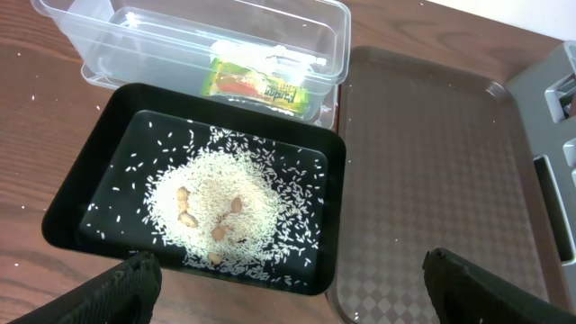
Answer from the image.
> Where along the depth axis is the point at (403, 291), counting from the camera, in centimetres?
~32.8 centimetres
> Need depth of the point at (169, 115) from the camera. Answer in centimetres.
~36.5 centimetres
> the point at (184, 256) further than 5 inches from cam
Yes
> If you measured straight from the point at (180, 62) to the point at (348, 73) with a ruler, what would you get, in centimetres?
~25.1 centimetres
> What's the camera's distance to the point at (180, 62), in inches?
~12.4 inches
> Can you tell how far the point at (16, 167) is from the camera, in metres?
~0.310 metres
